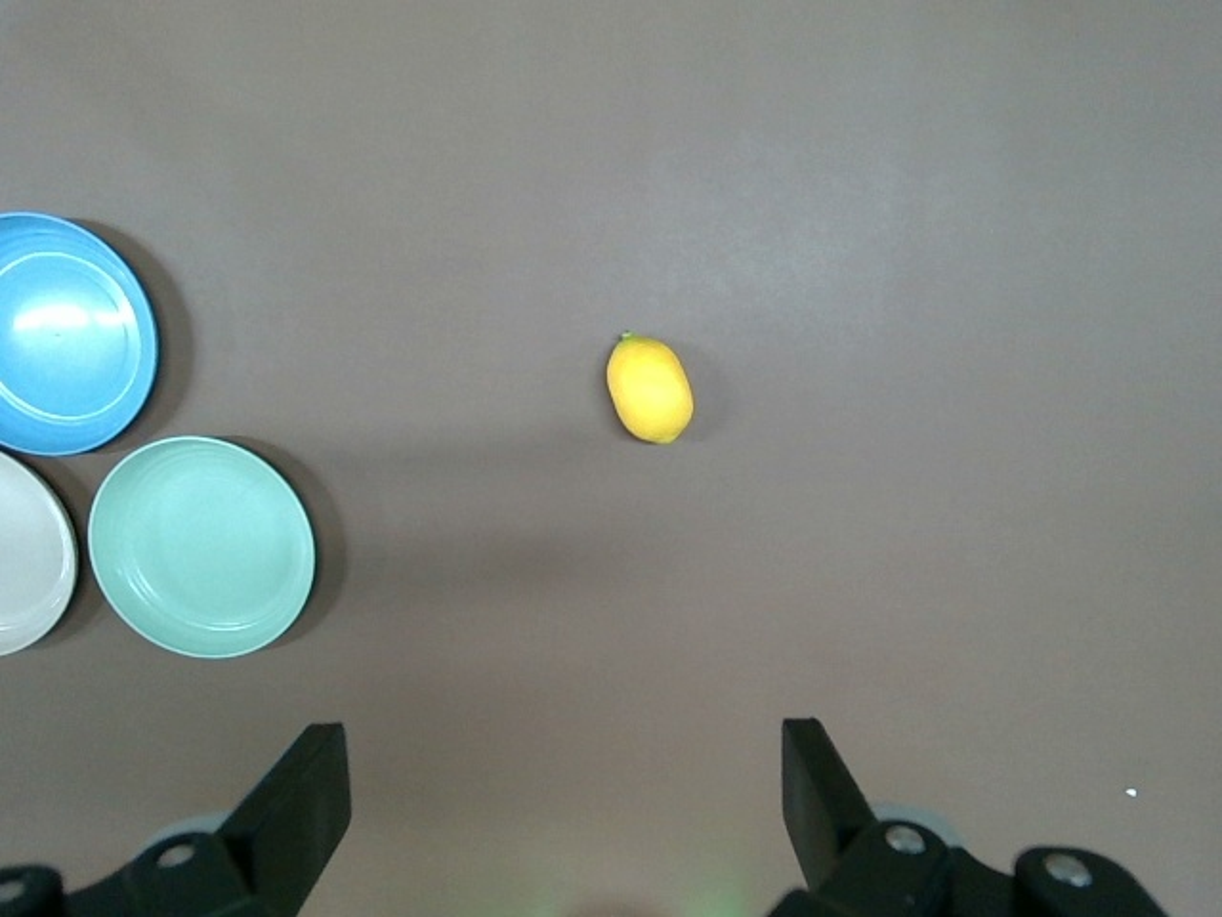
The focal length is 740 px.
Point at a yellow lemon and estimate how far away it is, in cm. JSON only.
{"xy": [646, 381], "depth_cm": 56.1}
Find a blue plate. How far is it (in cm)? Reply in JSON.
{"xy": [79, 329], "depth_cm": 61.6}
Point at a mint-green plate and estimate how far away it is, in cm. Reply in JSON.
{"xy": [201, 539], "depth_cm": 64.8}
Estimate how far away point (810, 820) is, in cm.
12.7
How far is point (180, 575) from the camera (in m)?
0.654
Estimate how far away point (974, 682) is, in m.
0.652
